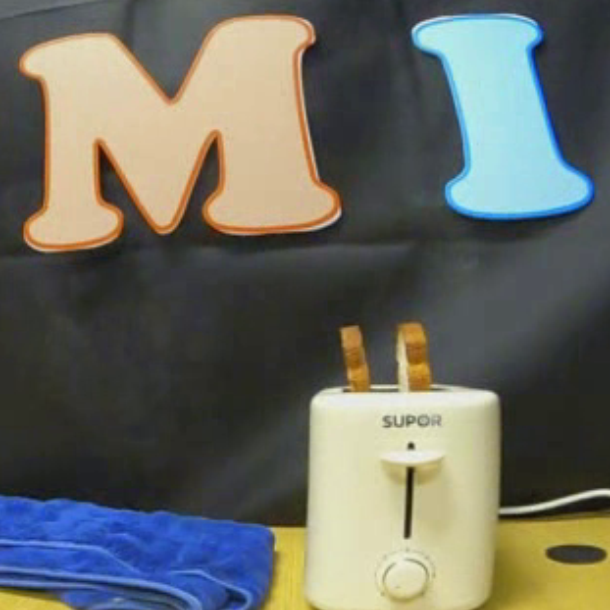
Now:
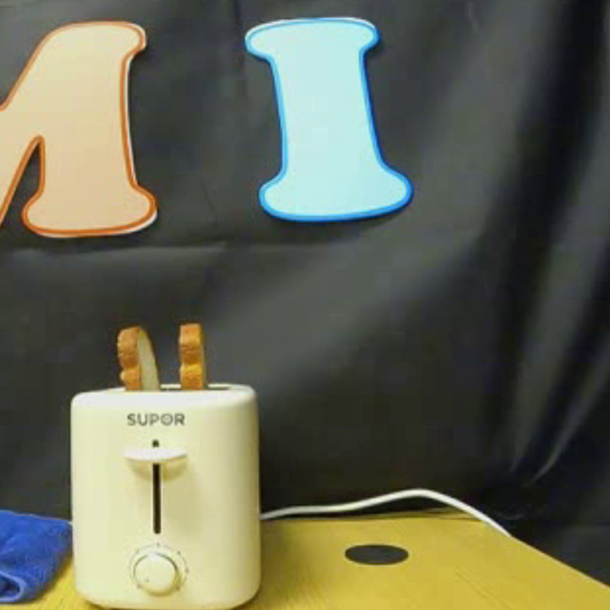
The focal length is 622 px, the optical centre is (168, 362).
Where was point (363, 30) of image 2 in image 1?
[527, 26]
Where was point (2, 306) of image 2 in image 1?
[182, 306]
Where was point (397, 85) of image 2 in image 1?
[566, 82]
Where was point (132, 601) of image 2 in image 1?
[373, 608]
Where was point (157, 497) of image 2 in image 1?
[410, 501]
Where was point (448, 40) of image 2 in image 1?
[606, 36]
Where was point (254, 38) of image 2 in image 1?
[420, 33]
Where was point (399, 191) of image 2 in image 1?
[581, 188]
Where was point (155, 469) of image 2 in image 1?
[410, 473]
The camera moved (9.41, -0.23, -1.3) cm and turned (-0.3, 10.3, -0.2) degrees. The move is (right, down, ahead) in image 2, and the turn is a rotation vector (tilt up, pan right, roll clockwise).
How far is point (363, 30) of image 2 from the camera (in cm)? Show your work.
Match in image 1: (527, 26)
Lens distortion: too large to triangulate
Depth by eye ≈ 67.9 cm
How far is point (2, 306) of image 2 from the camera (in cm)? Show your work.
Match in image 1: (182, 306)
Lens distortion: too large to triangulate
Depth by eye ≈ 76.0 cm
